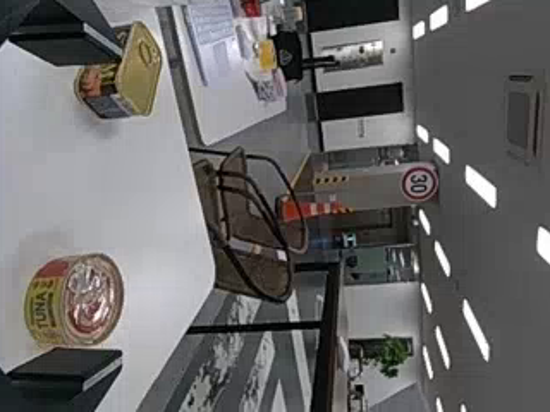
> distance from the point at (504, 388) to the point at (370, 261)? Give it in m. Just the number.
4.72
> What's the camera depth reading for the point at (530, 167)? Give it in m. Just the number.
3.34
> What distance is there between the point at (176, 36) and the point at (513, 48)? Give it in m. Just the number.
3.86
> If I'm looking through this camera, how far away is the point at (513, 48)? Give it in m. Just the number.
3.47
